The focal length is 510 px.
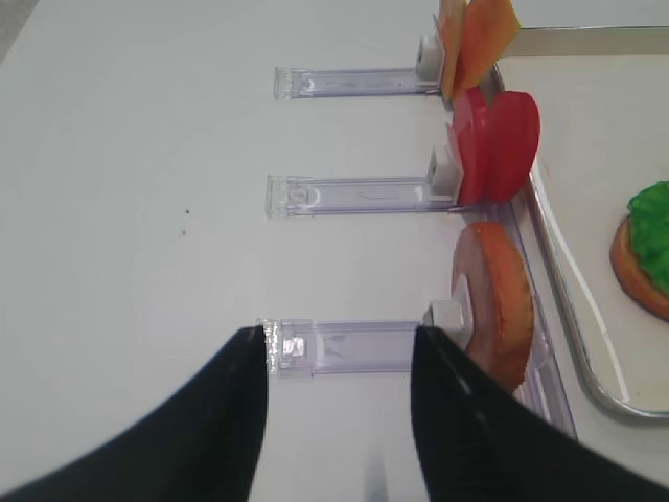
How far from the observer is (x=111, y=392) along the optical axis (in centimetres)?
31.7

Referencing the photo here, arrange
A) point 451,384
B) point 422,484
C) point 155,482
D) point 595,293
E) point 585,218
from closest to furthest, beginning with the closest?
point 155,482
point 451,384
point 422,484
point 595,293
point 585,218

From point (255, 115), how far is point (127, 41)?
18.6cm

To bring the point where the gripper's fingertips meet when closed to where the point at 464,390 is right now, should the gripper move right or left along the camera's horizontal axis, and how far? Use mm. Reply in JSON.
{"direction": "right", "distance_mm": 21}

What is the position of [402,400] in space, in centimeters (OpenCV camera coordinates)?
(4.1, 10.4, 31.1)

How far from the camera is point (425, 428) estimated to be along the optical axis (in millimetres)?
104

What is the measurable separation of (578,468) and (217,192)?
1.217 feet

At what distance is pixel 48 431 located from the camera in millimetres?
304

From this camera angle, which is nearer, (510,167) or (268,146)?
(510,167)

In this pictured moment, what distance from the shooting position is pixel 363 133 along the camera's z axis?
17.56 inches

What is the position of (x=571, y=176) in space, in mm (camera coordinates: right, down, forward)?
(187, -42, 409)

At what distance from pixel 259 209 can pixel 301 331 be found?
0.355 feet

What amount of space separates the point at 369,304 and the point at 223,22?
0.37 m

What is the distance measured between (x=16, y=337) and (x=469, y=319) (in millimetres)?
291

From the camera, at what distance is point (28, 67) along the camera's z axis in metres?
0.51

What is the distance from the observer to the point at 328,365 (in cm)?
32.4

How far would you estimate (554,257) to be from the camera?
1.175ft

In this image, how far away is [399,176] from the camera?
16.36 inches

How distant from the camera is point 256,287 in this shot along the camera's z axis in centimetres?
35.8

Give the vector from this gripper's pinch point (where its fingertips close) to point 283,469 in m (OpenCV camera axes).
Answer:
(-0.030, 0.107, 0.169)

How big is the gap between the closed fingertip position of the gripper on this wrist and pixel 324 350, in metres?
0.21

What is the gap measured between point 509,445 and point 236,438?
4.6cm

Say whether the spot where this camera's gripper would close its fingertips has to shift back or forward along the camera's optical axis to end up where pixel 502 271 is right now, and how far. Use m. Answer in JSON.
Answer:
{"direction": "forward", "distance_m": 0.126}

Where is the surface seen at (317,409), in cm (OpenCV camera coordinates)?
(-1.1, 10.9, 30.9)

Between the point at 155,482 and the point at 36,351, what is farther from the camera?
the point at 36,351

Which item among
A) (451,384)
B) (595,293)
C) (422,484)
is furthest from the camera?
(595,293)

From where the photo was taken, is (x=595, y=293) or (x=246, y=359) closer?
(x=246, y=359)
